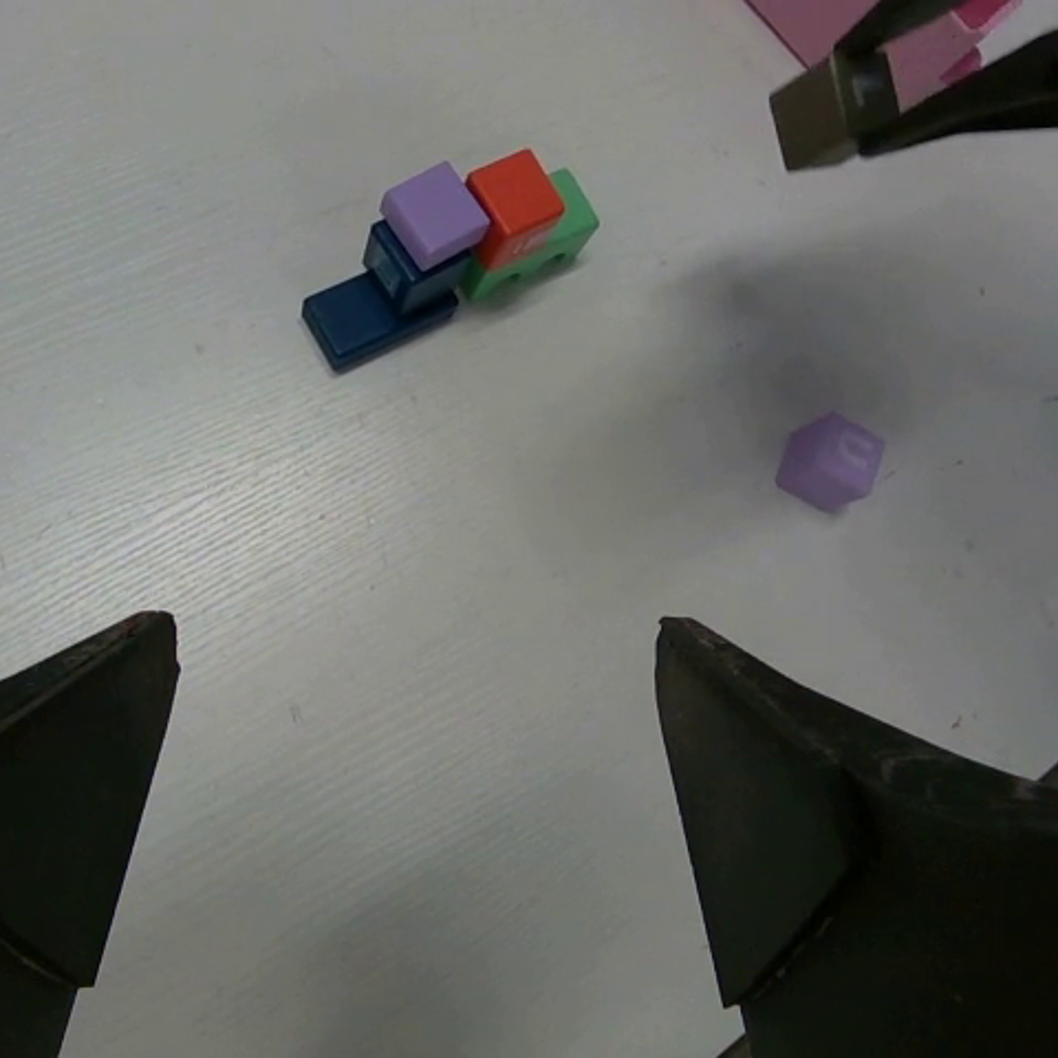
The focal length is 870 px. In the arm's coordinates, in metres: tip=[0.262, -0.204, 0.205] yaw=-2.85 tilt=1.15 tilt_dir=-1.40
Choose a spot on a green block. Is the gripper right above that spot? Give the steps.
Green block: pixel (578, 221)
Where the gripper would land: (300, 699)
Error right in the image ≈ 0.105 m
Error up in the image ≈ 0.200 m
Image right, in the arm's axes = (cos(yaw), sin(yaw)) = (cos(-2.85), sin(-2.85)) = (-0.958, -0.287)
Image up, in the arm's axes = (-sin(yaw), cos(yaw)) = (0.287, -0.958)
Move = error right × image right + error up × image up = 0.105 × (-0.958, -0.287) + 0.200 × (0.287, -0.958) = (-0.043, -0.222) m
New position = tip + move = (0.262, -0.204) + (-0.043, -0.222) = (0.219, -0.426) m
Length of the move = √((-0.043)² + (-0.222)²) = 0.226 m
Lined up (within 0.02 m)? 0.226 ≥ 0.02, so no
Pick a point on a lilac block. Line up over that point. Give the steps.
Lilac block: pixel (430, 210)
Where the gripper would land: (300, 699)
Error right in the image ≈ 0.034 m
Error up in the image ≈ 0.175 m
Image right, in the arm's axes = (cos(yaw), sin(yaw)) = (cos(-2.85), sin(-2.85)) = (-0.958, -0.287)
Image up, in the arm's axes = (-sin(yaw), cos(yaw)) = (0.287, -0.958)
Move = error right × image right + error up × image up = 0.034 × (-0.958, -0.287) + 0.175 × (0.287, -0.958) = (0.018, -0.177) m
New position = tip + move = (0.262, -0.204) + (0.018, -0.177) = (0.280, -0.381) m
Length of the move = √(0.018² + (-0.177)²) = 0.178 m
Already lined up (within 0.02 m)? 0.178 ≥ 0.02, so no
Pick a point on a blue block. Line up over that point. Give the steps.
Blue block: pixel (353, 320)
Where the gripper would land: (300, 699)
Error right in the image ≈ 0.013 m
Error up in the image ≈ 0.152 m
Image right, in the arm's axes = (cos(yaw), sin(yaw)) = (cos(-2.85), sin(-2.85)) = (-0.958, -0.287)
Image up, in the arm's axes = (-sin(yaw), cos(yaw)) = (0.287, -0.958)
Move = error right × image right + error up × image up = 0.013 × (-0.958, -0.287) + 0.152 × (0.287, -0.958) = (0.031, -0.149) m
New position = tip + move = (0.262, -0.204) + (0.031, -0.149) = (0.293, -0.353) m
Length of the move = √(0.031² + (-0.149)²) = 0.152 m
Already lined up (within 0.02 m)? 0.152 ≥ 0.02, so no
